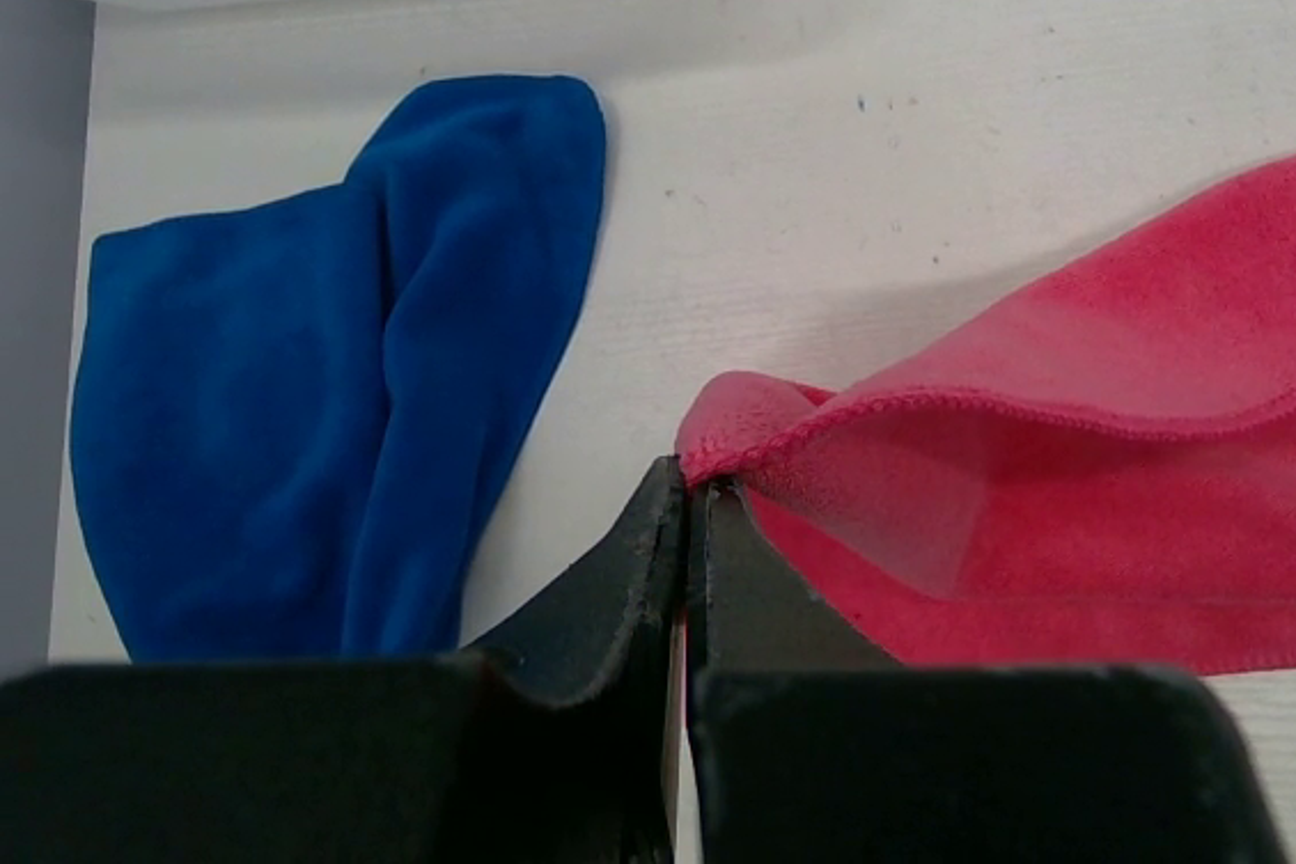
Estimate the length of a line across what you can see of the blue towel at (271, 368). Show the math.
Physical size ≈ 16.5 cm
Edge pixels: (79, 368), (553, 368)
Size in the image = 553 − 79 = 474 px
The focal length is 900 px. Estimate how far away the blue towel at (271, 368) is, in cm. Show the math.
Distance from the camera = focal length × physical size / size in the image = 900 × 16.5 / 474 = 31.3 cm
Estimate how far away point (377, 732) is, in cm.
3.2
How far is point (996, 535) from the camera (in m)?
0.281
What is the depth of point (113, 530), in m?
0.297
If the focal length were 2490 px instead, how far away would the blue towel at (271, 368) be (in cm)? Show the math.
Distance from the camera = focal length × physical size / size in the image = 2490 × 16.5 / 474 = 86.7 cm
